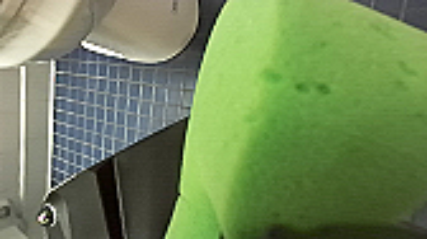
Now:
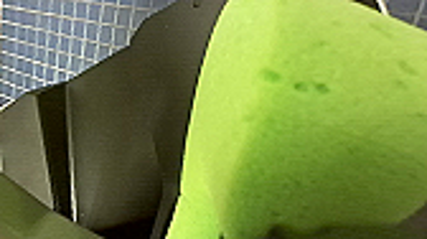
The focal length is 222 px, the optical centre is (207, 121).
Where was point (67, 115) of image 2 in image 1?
[116, 182]
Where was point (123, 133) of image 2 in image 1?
[160, 198]
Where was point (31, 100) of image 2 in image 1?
[91, 175]
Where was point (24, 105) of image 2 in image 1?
[85, 178]
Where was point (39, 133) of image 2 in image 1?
[99, 200]
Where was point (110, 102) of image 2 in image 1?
[149, 174]
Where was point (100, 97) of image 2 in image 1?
[141, 170]
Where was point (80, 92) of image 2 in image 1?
[124, 164]
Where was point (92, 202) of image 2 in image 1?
out of view
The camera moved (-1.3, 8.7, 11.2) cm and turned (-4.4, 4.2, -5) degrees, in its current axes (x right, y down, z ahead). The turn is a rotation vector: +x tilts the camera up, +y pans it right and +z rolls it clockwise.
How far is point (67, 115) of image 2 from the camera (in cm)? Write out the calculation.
Match in image 1: (116, 182)
Lens distortion: small
With the camera's turn undone = (116, 182) rotated by (4.4, -4.2, 5) degrees = (94, 157)
Disparity in y = 157 - 115 = 42 px
Pixels from centre = 157 - 121 = 36 px
Depth = (focal length × move down - pixels from centre × move ahead) / disparity = (222 × 8.7 - 36 × 11.2) / 42 = (1931.4 - 403.2) / 42 = 1528.2 / 42 = 36.4 cm
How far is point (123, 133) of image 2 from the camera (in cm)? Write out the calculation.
Match in image 1: (160, 198)
Lens distortion: small
With the camera's turn undone = (160, 198) rotated by (4.4, -4.2, 5) degrees = (138, 176)
Disparity in y = 176 - 133 = 43 px
Pixels from centre = 176 - 121 = 55 px
Depth = (focal length × move down - pixels from centre × move ahead) / disparity = (222 × 8.7 - 55 × 11.2) / 43 = (1931.4 - 616) / 43 = 1315.4 / 43 = 30.6 cm
